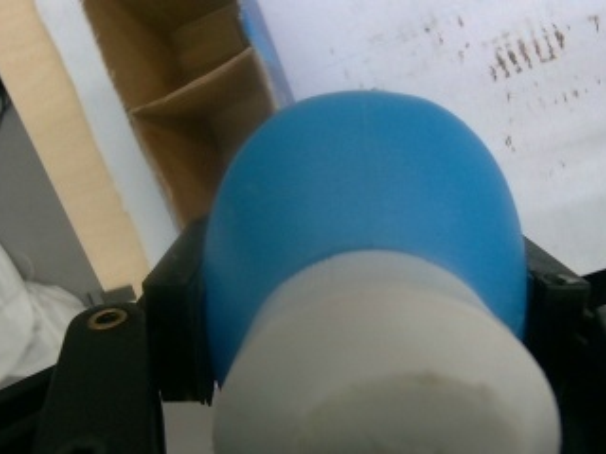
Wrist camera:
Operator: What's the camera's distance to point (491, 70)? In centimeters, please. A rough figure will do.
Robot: 40 cm.
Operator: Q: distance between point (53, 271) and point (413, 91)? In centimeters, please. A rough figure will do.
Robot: 124 cm.
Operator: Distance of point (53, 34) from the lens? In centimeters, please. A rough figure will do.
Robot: 45 cm.
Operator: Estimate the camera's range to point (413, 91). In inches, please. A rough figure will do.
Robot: 16 in.
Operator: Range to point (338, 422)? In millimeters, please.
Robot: 48 mm.
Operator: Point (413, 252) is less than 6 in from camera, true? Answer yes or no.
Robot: Yes.
